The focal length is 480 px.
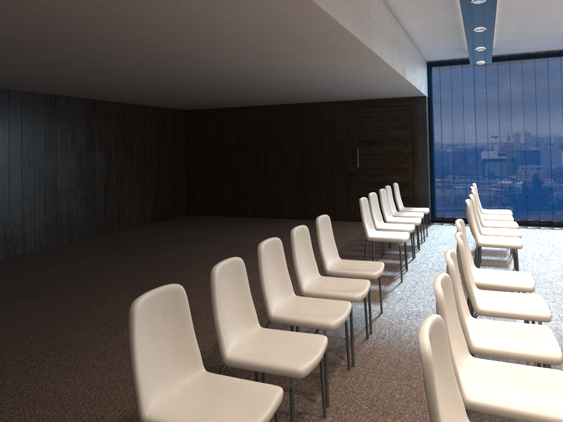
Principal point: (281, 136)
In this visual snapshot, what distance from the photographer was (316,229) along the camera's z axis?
4132 millimetres

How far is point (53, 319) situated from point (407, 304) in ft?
10.7

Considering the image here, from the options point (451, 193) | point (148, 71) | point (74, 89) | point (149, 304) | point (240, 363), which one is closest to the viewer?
point (149, 304)

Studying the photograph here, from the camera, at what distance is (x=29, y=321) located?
170 inches

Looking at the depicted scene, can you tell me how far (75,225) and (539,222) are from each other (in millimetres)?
8153

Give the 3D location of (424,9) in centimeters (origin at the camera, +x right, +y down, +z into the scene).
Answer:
(173, -154, 583)

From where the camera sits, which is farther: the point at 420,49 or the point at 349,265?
the point at 420,49

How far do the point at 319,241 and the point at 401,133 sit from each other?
18.9ft

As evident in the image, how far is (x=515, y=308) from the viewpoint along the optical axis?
9.98ft

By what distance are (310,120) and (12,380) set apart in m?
7.57

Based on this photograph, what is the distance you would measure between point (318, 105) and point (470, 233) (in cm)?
384

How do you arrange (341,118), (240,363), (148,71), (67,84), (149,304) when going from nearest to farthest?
(149,304) → (240,363) → (148,71) → (67,84) → (341,118)

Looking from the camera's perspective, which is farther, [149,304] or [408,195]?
[408,195]

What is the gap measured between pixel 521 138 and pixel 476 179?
1083 mm

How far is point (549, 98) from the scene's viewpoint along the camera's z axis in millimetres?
8609

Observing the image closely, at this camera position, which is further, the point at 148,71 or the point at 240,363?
the point at 148,71

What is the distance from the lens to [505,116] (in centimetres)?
890

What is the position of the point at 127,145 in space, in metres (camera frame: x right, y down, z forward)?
(-3.01, 0.18, 9.45)

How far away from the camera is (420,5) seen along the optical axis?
5.65 meters

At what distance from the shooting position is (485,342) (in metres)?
2.54

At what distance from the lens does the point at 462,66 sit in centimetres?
918

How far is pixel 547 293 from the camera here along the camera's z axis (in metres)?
4.84

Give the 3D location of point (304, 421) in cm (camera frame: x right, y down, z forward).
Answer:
(13, 157, 265)
